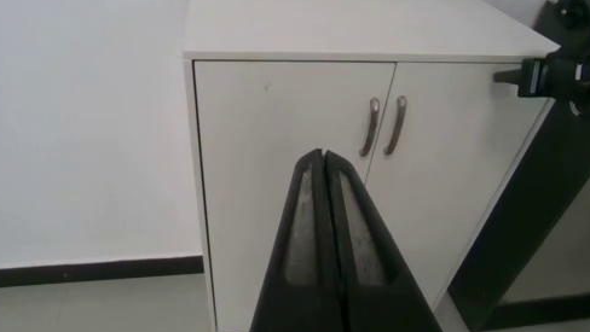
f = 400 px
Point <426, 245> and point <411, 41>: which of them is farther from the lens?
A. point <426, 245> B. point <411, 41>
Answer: A.
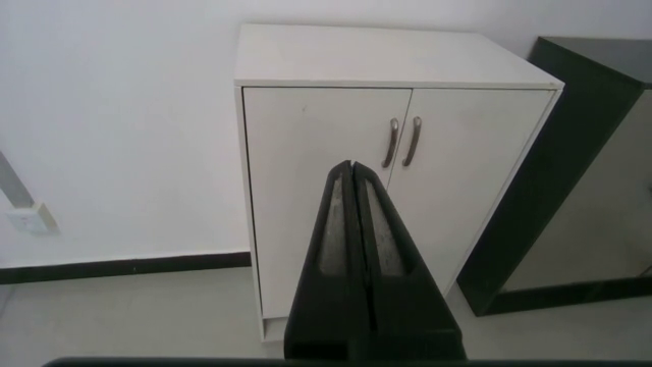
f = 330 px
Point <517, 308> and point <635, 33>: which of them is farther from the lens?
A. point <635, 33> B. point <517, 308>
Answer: B.
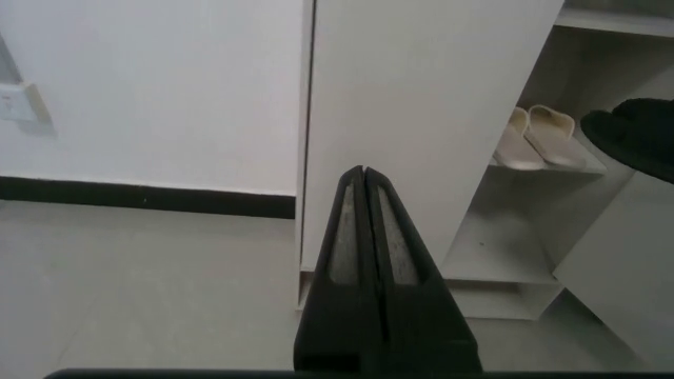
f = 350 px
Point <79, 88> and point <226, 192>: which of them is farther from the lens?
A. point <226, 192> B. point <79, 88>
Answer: A.
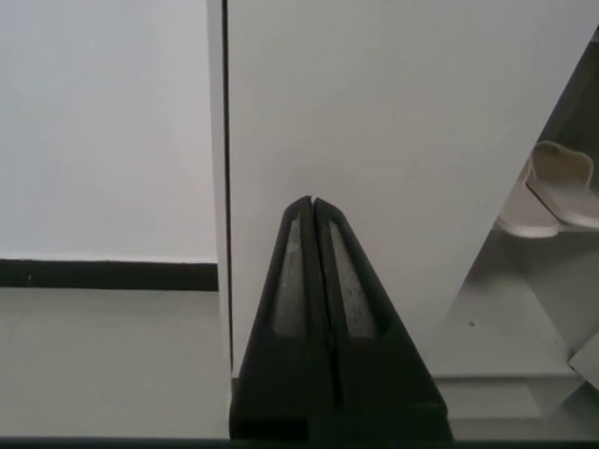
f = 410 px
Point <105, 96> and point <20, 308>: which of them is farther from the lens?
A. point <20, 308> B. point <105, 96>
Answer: A.
